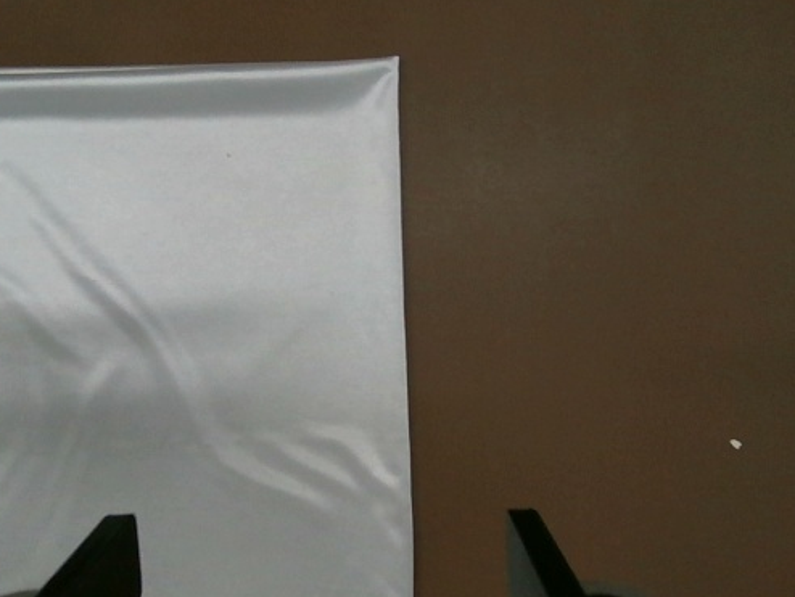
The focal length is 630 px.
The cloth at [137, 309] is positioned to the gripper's left.
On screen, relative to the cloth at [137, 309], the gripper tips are lower.
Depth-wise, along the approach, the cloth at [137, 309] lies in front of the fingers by 0.39 m.
